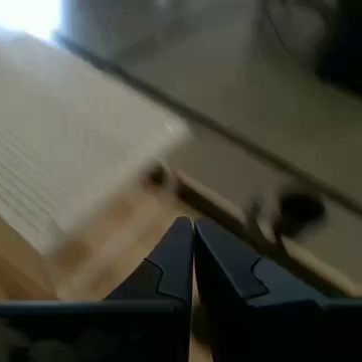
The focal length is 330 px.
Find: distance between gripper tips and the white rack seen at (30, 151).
0.264m.
